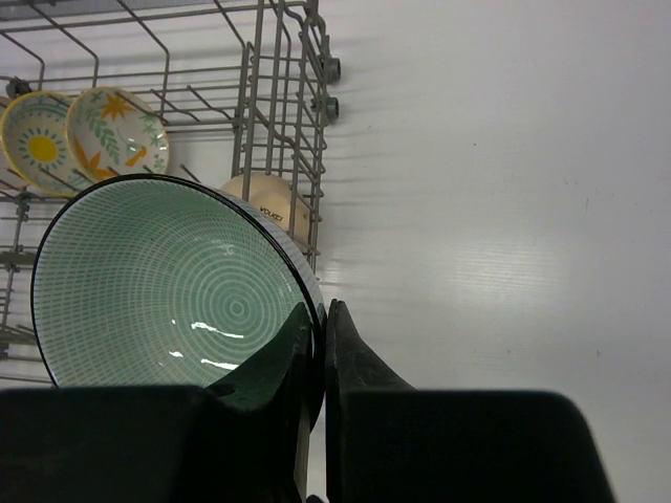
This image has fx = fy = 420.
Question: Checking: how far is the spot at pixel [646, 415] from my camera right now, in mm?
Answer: I'd say 422 mm.

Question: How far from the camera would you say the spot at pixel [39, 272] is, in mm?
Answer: The spot at pixel [39, 272] sits about 143 mm away.

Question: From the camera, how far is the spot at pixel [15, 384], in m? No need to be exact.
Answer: It's about 0.54 m away.

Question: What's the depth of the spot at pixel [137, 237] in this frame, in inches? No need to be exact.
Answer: 6 in, roughly.

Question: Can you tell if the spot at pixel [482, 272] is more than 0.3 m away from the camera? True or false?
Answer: True.

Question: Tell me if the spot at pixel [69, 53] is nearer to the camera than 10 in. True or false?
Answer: False.

